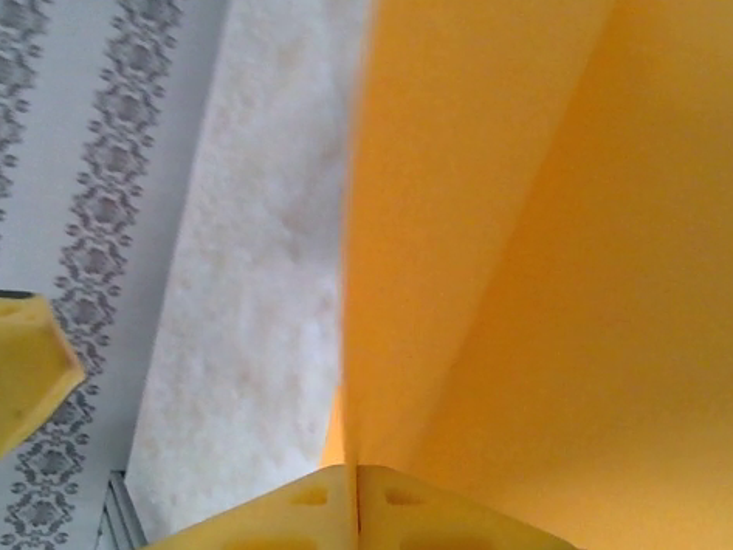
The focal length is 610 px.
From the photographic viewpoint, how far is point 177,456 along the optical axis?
521 mm

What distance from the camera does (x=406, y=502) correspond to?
0.08 metres

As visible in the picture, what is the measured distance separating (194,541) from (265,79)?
1.571ft

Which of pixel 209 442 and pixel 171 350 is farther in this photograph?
pixel 171 350

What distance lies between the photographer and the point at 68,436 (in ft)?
2.27

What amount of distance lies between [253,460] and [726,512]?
0.30 meters

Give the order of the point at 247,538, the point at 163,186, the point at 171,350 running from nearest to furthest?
the point at 247,538, the point at 171,350, the point at 163,186

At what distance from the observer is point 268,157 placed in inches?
18.20

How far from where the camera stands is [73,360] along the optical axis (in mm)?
186

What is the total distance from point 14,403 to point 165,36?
2.011ft

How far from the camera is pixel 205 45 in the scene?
0.72 m

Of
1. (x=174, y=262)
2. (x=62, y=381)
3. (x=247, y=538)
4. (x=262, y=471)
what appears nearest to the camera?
(x=247, y=538)

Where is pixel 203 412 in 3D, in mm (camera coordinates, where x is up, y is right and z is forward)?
(-110, -130, 484)

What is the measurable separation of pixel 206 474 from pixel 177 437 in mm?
88

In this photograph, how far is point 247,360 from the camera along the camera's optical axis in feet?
1.39

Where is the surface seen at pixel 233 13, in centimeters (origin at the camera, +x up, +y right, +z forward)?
(27.4, -14.0, 63.0)

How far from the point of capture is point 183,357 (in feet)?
1.83

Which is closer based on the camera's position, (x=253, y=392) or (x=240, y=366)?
(x=253, y=392)

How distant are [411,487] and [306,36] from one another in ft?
1.36

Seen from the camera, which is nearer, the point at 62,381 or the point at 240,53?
the point at 62,381

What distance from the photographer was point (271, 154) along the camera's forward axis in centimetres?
45.6

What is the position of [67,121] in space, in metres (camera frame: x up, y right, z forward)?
(0.169, -0.330, 0.659)

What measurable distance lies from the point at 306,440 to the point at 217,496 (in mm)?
135
